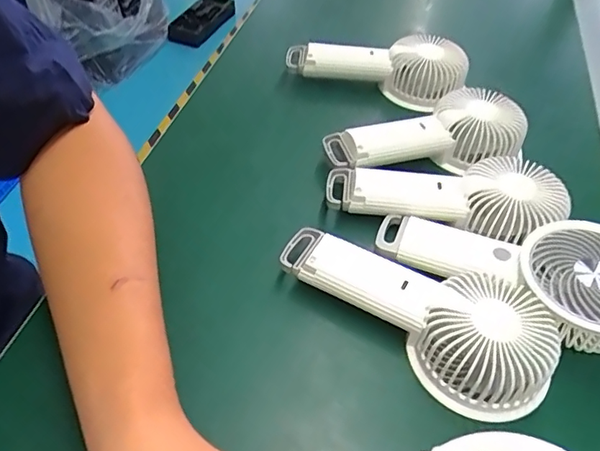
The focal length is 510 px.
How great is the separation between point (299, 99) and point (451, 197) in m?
0.197

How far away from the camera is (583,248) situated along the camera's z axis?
345 millimetres

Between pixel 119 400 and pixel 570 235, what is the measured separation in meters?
0.306

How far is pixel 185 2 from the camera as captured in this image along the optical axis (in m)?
2.180

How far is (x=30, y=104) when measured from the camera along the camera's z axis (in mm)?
308

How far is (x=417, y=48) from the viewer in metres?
0.506

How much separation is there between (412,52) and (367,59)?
0.045m

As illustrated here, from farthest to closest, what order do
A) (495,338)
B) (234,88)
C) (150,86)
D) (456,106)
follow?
(150,86) > (234,88) > (456,106) > (495,338)

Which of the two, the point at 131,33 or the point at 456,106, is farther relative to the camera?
the point at 131,33

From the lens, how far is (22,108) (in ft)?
1.005

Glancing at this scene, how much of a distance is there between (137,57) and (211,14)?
0.320 m

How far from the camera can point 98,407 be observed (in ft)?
0.787

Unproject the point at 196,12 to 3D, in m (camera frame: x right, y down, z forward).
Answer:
(-0.372, -0.760, 1.809)

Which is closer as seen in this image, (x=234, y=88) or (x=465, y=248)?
(x=465, y=248)

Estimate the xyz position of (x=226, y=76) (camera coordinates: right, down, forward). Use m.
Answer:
(-0.079, -0.161, 0.545)

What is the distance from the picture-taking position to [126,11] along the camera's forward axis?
1.560m

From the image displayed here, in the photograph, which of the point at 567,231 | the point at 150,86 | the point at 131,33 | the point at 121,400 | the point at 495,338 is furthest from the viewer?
the point at 150,86

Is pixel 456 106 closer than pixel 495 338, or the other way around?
pixel 495 338

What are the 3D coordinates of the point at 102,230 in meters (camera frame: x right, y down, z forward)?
(-0.119, 0.003, 0.304)

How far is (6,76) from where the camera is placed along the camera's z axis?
292 millimetres

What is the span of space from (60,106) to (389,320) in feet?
0.820

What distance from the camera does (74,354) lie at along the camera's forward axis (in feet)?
0.903

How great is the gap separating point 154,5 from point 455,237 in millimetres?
1500
